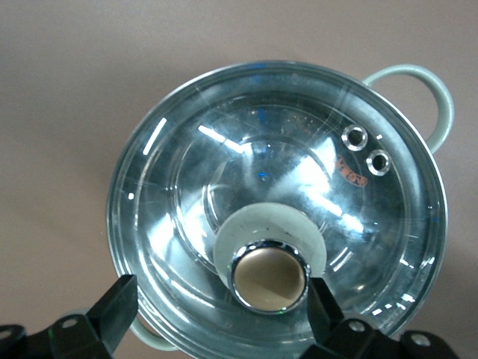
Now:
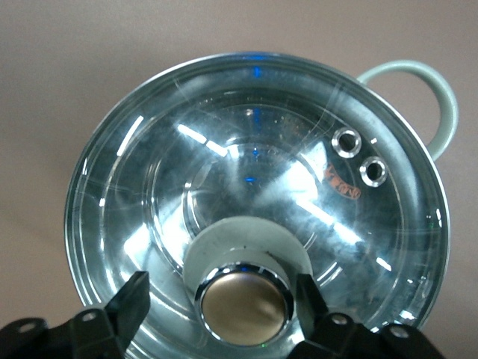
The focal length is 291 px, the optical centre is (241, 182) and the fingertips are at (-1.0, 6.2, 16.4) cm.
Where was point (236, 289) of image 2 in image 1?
[263, 262]
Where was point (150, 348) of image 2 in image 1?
[179, 325]
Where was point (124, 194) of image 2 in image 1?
[153, 189]
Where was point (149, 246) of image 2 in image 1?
[172, 236]
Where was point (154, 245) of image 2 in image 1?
[178, 235]
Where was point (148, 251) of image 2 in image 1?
[173, 241]
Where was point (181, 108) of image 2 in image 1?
[202, 112]
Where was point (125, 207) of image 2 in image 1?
[153, 200]
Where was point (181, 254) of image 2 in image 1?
[201, 244]
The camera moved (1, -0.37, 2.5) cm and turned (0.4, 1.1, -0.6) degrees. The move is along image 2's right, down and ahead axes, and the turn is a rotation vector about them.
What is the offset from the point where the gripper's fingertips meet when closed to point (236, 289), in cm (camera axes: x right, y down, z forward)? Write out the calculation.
In image 1: (263, 262)
Lens distortion: small
With the camera's turn undone = (263, 262) rotated by (-0.4, -1.1, 0.6) degrees = (257, 264)
Shift in y = 264 - 289 = -25 px
Pixels from centre = 264 - 182 = 82 px
Depth = (focal length * move down - pixels from centre * move ahead) / shift = (291 * (-0.37) - 82 * 2.5) / (-25) = (-107.67 - 205) / (-25) = -312.67 / (-25) = 12.5 cm
Right of the camera = (x - centre x) * depth / focal length = (236 - 241) * 12.5 / 291 = -0.2 cm
Down from the camera = (y - centre y) * depth / focal length = (289 - 182) * 12.5 / 291 = 4.6 cm
Offset = (right, down, depth) - fingertips = (-0.2, 4.6, 12.5) - (-1.0, 6.2, 16.4) = (0.8, -1.6, -3.9) cm
Would closing now pinch that exact spot? no
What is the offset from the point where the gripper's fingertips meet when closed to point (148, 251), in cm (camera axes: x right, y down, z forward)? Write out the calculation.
In image 1: (173, 241)
Lens distortion: small, but the shift is too small to rely on once the turn is undone
Depth ≈ 23.0 cm
Right of the camera = (x - centre x) * depth / focal length = (148 - 241) * 23.0 / 291 = -7.4 cm
Down from the camera = (y - centre y) * depth / focal length = (251 - 182) * 23.0 / 291 = 5.5 cm
Offset = (right, down, depth) - fingertips = (-7.4, 5.5, 23.0) - (-1.0, 6.2, 16.4) = (-6.4, -0.7, 6.6) cm
Would closing now pinch that exact spot? no
